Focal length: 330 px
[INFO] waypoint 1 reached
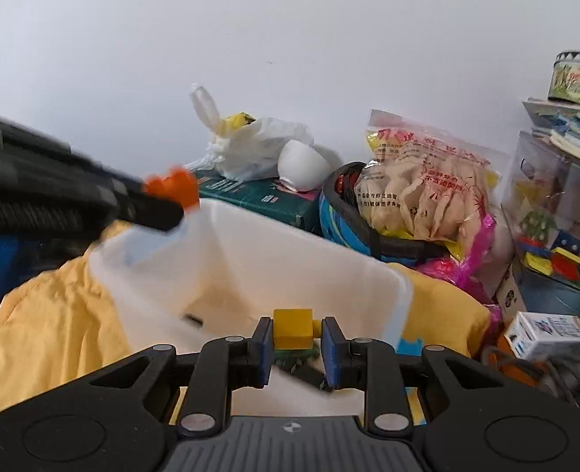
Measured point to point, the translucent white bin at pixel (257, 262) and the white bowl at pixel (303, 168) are 232mm apart.
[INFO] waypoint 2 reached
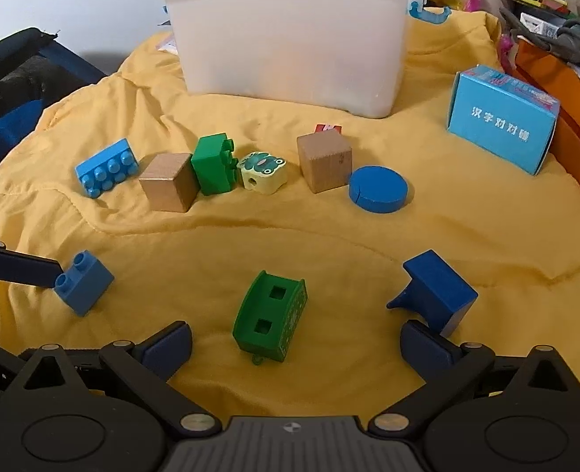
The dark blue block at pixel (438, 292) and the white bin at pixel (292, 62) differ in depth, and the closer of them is the dark blue block.
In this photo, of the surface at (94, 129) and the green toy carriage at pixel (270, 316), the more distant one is the surface at (94, 129).
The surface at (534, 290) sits 146mm from the camera.
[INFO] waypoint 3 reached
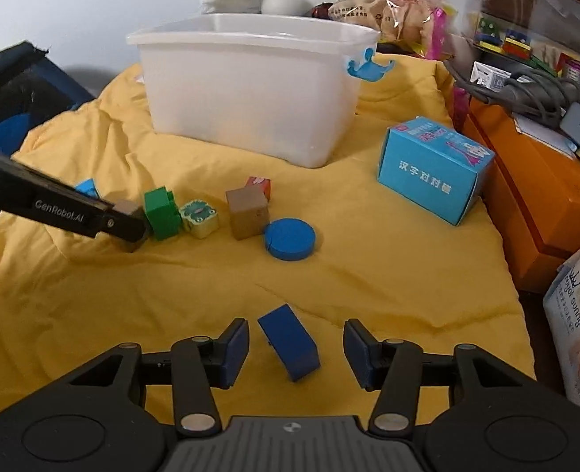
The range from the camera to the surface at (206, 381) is 71mm.
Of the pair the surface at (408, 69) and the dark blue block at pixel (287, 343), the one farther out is the surface at (408, 69).
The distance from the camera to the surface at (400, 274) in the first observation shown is 300mm.
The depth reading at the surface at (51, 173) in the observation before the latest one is 249mm.
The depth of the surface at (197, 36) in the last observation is 265mm.
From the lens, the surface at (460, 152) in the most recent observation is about 274mm away.
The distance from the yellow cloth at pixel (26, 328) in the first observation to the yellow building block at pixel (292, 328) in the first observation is 379mm.
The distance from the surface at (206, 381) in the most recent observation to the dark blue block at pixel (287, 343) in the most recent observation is 94mm.
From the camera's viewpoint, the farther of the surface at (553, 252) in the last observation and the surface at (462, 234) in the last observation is the surface at (462, 234) in the last observation.
